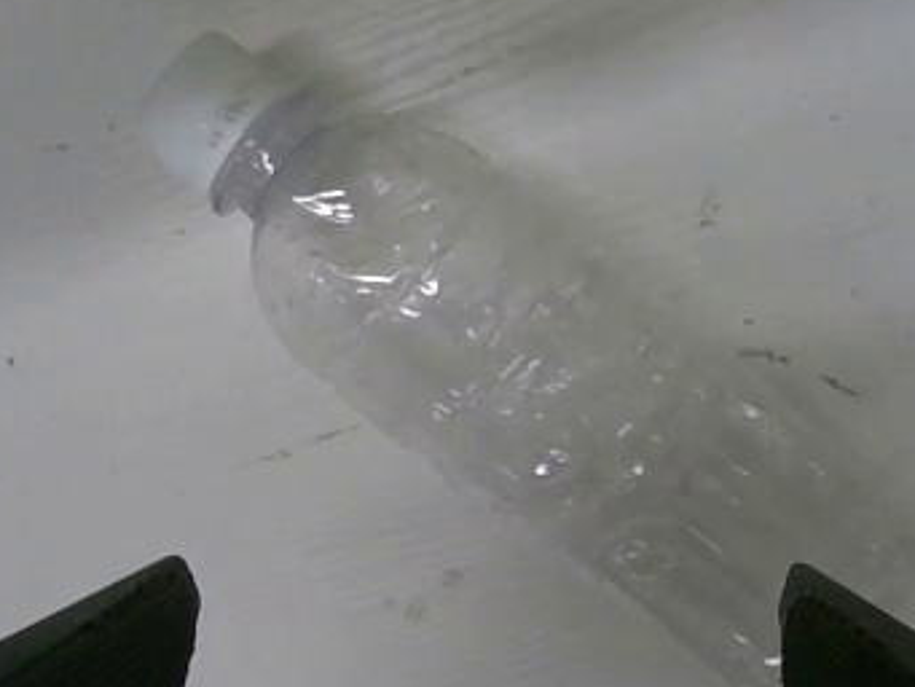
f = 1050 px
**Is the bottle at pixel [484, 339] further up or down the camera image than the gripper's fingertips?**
Up

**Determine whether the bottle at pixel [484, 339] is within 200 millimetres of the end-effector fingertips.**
Yes

